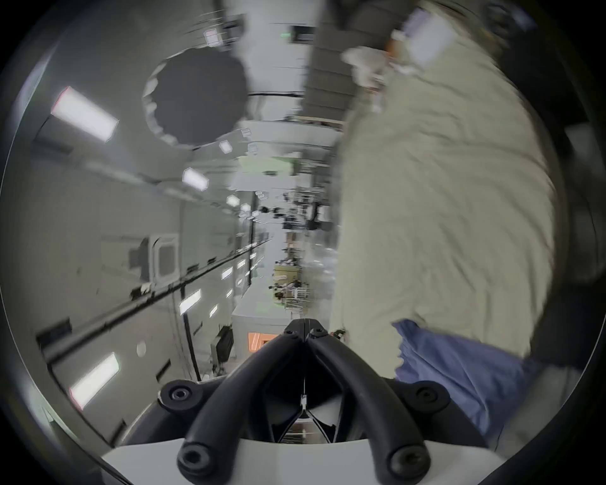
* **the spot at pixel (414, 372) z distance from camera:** 0.34 m.
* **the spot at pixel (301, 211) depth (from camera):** 4.70 m.
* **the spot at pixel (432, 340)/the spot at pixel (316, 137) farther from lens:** The spot at pixel (316, 137).
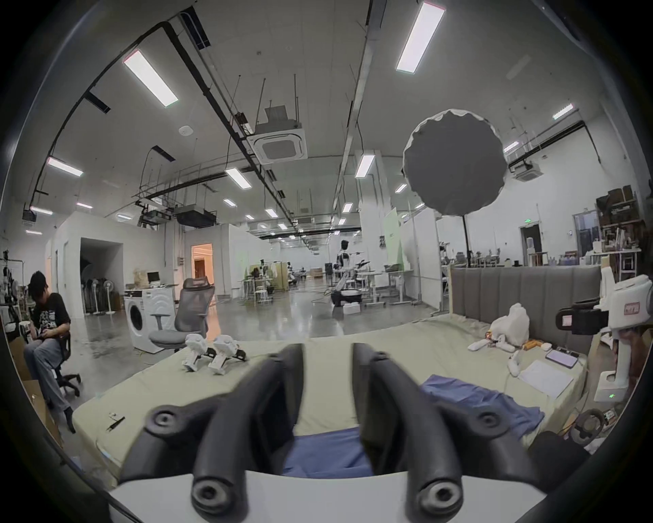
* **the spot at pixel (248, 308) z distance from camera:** 5.05 m.
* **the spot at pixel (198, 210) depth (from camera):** 5.72 m.
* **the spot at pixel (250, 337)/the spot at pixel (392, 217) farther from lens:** The spot at pixel (392, 217).
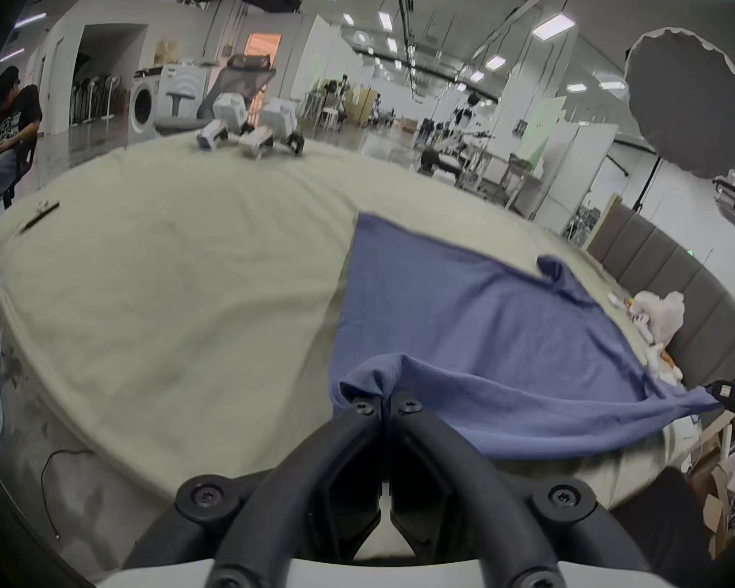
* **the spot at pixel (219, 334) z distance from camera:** 0.20 m.
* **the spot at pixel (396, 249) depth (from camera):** 0.39 m.
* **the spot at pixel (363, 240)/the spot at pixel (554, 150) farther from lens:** The spot at pixel (554, 150).
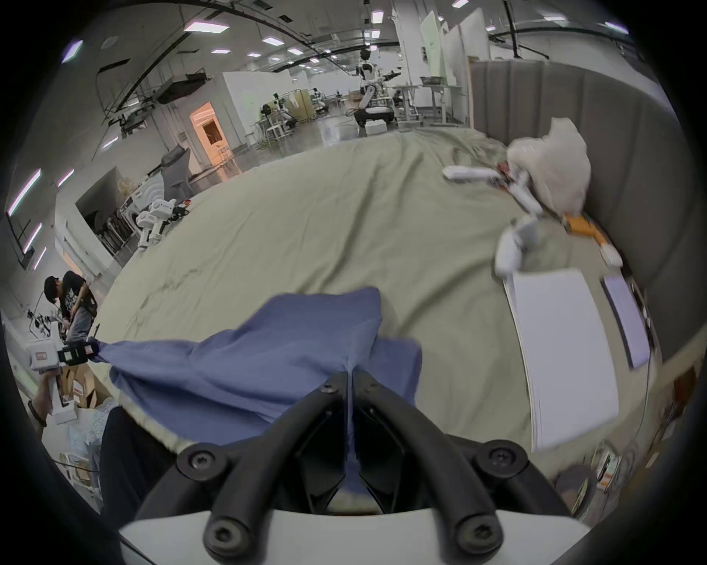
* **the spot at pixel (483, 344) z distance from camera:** 0.19 m.
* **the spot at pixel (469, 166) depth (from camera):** 0.44 m.
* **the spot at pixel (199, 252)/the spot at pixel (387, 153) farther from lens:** The spot at pixel (387, 153).
